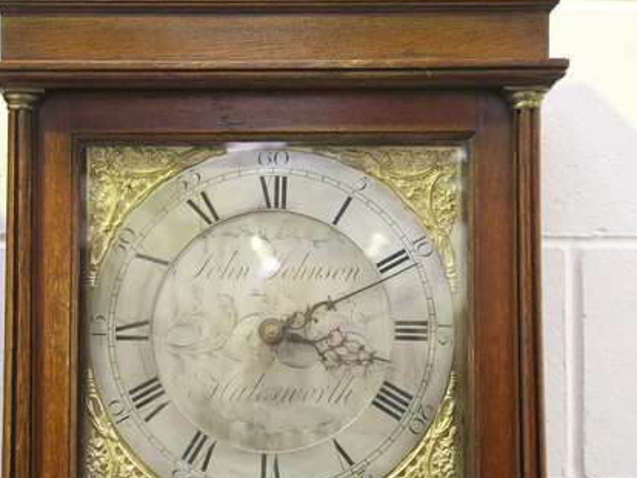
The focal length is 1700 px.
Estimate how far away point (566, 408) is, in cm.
151.6
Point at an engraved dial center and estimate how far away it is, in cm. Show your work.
Pixel: (256, 340)
Edges: (256, 211), (283, 448)
Apparent span = sqrt((283 - 256)**2 + (448 - 211)**2) = 239 px
Physical span ~ 19.0 cm
Distance = focal length * physical span / apparent span = 1700 * 19.0 / 239 = 135.1 cm
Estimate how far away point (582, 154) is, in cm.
153.2
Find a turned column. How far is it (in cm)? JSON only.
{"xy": [530, 337], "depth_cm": 132.7}
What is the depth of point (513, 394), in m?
1.331
